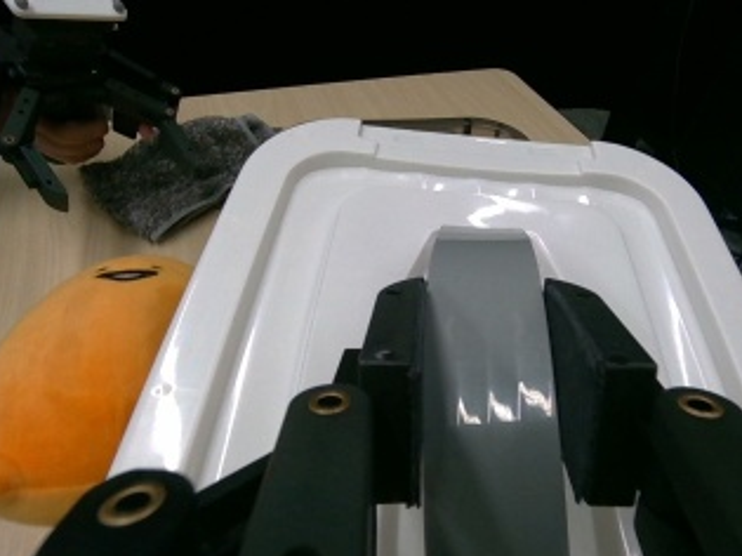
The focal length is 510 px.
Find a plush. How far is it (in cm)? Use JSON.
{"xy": [60, 380], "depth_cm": 21.5}
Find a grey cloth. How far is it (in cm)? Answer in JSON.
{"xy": [154, 194], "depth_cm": 43.6}
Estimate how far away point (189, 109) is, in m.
0.576
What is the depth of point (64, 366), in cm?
21.8
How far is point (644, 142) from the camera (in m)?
1.700
